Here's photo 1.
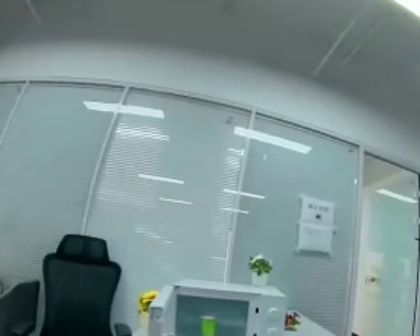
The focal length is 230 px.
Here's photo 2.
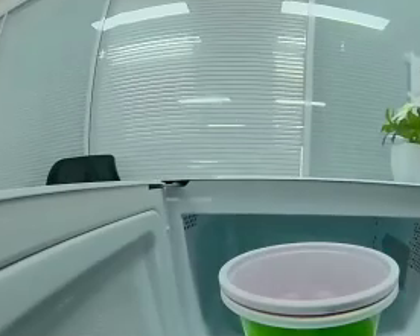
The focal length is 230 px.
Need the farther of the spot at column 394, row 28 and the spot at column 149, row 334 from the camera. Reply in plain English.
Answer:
In terms of distance to the camera, between the spot at column 394, row 28 and the spot at column 149, row 334 the larger belongs to the spot at column 394, row 28.
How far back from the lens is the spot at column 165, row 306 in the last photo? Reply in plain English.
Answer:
The estimated depth of the spot at column 165, row 306 in the last photo from the camera is 0.22m.
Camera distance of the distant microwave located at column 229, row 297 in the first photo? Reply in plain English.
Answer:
As far as I can tell, the distant microwave located at column 229, row 297 in the first photo is 0.82m from the camera.
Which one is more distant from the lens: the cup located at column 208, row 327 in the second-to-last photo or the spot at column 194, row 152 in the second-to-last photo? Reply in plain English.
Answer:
Comparing how far the cup located at column 208, row 327 in the second-to-last photo and the spot at column 194, row 152 in the second-to-last photo are from the camera, the farther is the spot at column 194, row 152 in the second-to-last photo.
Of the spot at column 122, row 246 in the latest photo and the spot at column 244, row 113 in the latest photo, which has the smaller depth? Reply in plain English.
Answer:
Of the two, the spot at column 122, row 246 in the latest photo and the spot at column 244, row 113 in the latest photo, the one nearest the camera is the spot at column 122, row 246 in the latest photo.
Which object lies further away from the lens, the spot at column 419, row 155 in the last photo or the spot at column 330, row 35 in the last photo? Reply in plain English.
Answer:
Looking at the spot at column 419, row 155 in the last photo and the spot at column 330, row 35 in the last photo, the one further back is the spot at column 330, row 35 in the last photo.
